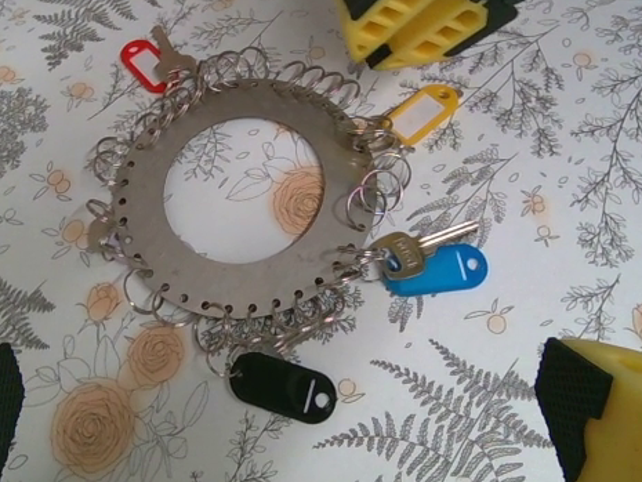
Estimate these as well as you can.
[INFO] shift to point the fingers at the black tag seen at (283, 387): 0.5 cm right, then 11.8 cm down.
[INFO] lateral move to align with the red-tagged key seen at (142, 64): 8.1 cm left.
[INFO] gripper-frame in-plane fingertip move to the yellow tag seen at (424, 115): 8.3 cm right, then 2.8 cm down.
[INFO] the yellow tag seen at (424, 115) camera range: 29.1 cm.
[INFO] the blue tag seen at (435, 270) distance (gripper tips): 17.2 cm.
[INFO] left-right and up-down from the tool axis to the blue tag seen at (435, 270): 7.5 cm right, then 7.7 cm down.
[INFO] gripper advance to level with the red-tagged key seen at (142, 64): 26.3 cm.
